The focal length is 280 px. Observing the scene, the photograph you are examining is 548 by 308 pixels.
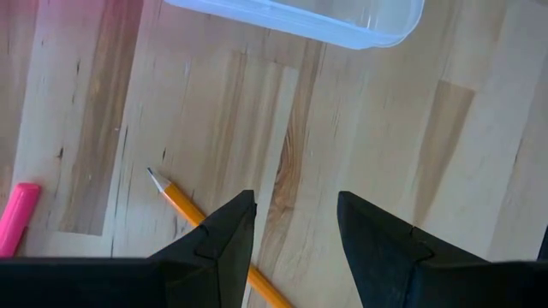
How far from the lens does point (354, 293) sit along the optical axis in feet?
0.633

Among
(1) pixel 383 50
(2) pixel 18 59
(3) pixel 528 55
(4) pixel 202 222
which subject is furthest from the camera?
(3) pixel 528 55

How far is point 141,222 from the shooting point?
15.4 cm

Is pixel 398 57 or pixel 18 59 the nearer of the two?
pixel 18 59

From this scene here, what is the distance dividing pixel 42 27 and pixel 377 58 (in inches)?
7.01

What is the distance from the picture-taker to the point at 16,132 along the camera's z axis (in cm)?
13.4

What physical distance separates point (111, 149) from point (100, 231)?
0.150 feet

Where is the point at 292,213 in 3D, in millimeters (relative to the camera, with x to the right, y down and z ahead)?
(10, 36, 174)

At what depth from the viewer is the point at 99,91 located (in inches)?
5.51

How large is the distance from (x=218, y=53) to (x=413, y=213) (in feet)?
0.548

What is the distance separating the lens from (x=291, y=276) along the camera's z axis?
7.08 inches

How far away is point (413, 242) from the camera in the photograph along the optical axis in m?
0.067

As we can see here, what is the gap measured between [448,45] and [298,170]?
0.426ft

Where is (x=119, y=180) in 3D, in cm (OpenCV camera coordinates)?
(-8.4, 1.3, 14.8)

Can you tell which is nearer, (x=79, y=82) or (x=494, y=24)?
(x=79, y=82)

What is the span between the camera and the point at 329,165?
0.573 ft

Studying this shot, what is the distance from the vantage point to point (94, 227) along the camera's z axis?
14.9 centimetres
